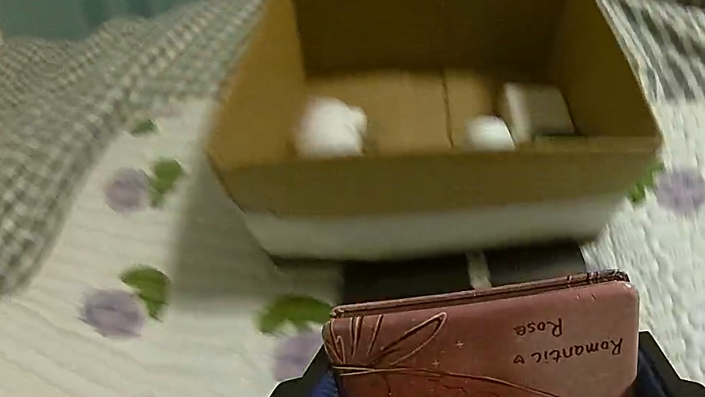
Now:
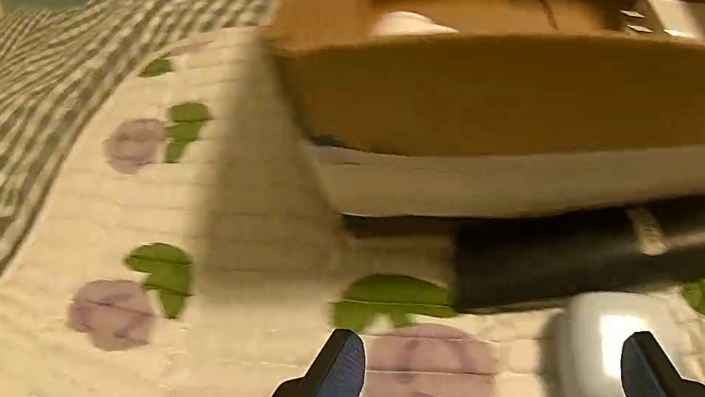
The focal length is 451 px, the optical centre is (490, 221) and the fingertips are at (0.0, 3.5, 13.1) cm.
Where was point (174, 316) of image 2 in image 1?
[155, 316]
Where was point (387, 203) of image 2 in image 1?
[300, 249]
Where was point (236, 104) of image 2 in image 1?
[201, 165]
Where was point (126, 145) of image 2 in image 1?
[120, 190]
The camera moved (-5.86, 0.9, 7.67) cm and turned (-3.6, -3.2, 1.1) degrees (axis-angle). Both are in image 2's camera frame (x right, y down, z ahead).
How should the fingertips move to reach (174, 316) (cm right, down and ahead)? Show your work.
Same point in image 1: (155, 316)
Lens distortion: too large to triangulate
Estimated depth ~ 14.9 cm
Right of the camera ~ -13.0 cm
Down from the camera ~ 3.9 cm
Offset = (right, down, depth) - fingertips = (-13.0, 3.9, 14.9) - (0.0, 3.5, 13.1) = (-13.0, 0.4, 1.8) cm
If I closed now, would that point be between the fingertips? no
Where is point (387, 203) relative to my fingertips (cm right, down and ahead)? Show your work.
Same point in image 1: (300, 249)
Lens distortion: too large to triangulate
Estimated depth ~ 16.2 cm
Right of the camera = (x - centre x) * depth / focal length = (387 - 490) * 16.2 / 451 = -3.7 cm
Down from the camera = (y - centre y) * depth / focal length = (203 - 221) * 16.2 / 451 = -0.6 cm
Offset = (right, down, depth) - fingertips = (-3.7, -0.6, 16.2) - (0.0, 3.5, 13.1) = (-3.7, -4.1, 3.1) cm
If I closed now, would that point be between the fingertips? no
